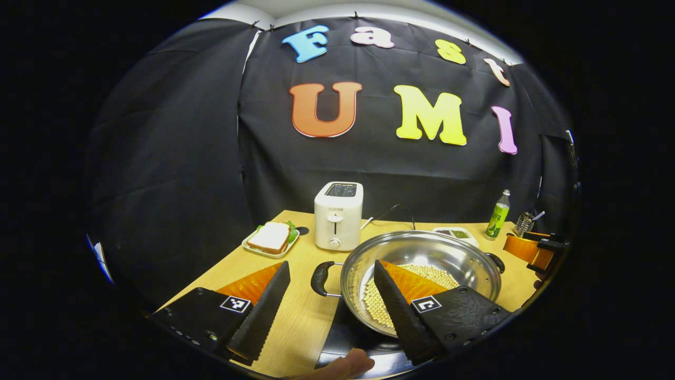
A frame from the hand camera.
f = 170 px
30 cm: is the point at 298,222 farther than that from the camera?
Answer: Yep.
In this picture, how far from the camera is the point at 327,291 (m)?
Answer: That's 0.286 m.
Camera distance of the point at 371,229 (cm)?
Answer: Depth: 55.4 cm.
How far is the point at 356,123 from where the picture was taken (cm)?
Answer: Approximately 63.8 cm.
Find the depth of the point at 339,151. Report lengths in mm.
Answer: Around 673 mm.
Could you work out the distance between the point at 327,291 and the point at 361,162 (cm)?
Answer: Somewhere around 54.7 cm.
